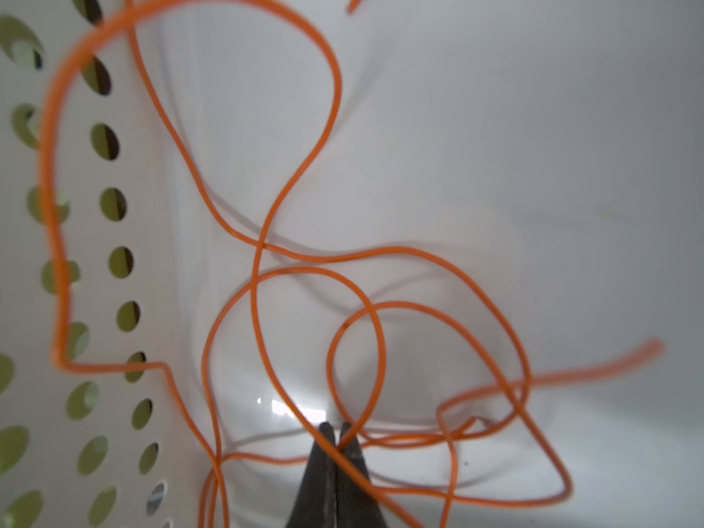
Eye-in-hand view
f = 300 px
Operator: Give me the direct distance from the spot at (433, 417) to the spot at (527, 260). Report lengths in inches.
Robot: 2.1 inches
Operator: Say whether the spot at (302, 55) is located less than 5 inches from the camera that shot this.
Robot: yep
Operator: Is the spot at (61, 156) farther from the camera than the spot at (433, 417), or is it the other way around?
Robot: the spot at (433, 417)
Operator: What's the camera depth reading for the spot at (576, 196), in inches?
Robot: 3.2 inches
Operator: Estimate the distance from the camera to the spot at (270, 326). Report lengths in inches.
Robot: 3.8 inches
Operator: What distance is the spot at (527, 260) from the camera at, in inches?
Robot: 3.3 inches
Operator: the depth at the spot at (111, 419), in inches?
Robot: 3.0 inches
